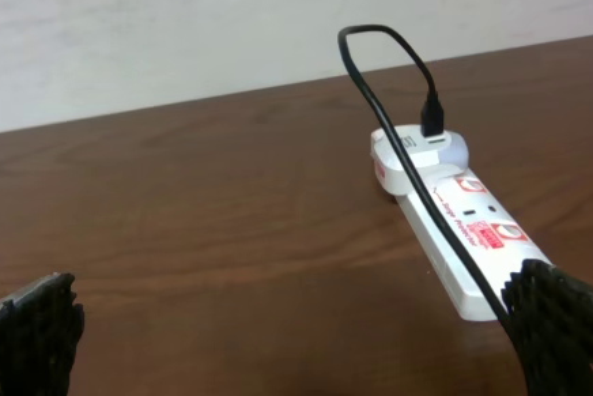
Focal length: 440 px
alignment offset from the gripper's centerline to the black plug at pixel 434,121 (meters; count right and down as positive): [+0.117, +0.051]
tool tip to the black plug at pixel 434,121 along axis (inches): 9.7
